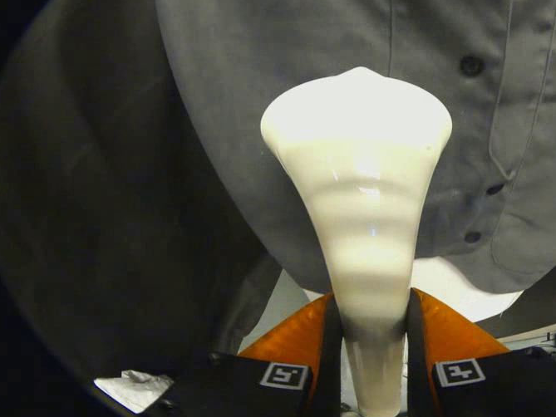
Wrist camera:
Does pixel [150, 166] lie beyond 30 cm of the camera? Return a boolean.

true

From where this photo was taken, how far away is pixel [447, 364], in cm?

6.0 cm

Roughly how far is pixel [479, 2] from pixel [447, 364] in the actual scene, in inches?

7.8 in

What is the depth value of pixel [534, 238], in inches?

7.3 in

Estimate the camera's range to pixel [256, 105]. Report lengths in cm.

18.3 cm

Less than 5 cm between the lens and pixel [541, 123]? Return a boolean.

false

